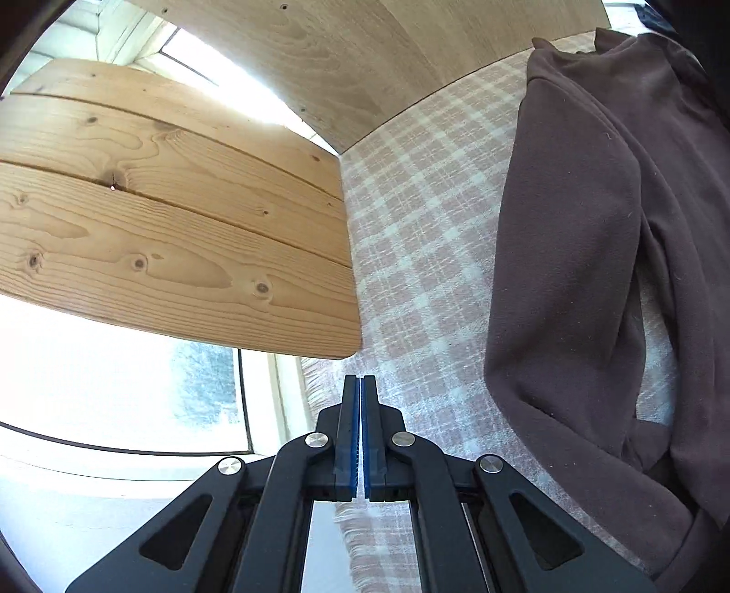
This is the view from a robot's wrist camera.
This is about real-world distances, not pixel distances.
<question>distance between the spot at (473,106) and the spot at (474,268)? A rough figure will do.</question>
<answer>Around 0.17m.</answer>
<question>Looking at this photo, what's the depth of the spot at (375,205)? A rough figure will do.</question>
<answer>Around 0.23m.</answer>
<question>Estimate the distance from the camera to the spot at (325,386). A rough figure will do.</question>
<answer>Around 0.21m.</answer>
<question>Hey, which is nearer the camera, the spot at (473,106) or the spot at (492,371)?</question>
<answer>The spot at (492,371).</answer>
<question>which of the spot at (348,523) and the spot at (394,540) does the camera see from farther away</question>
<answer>The spot at (348,523).</answer>
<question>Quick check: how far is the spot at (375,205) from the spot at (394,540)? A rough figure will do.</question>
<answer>Around 0.27m.</answer>
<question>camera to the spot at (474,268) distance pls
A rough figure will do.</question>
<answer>Around 0.17m.</answer>
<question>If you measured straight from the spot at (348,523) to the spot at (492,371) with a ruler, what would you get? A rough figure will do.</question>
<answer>Around 0.15m.</answer>
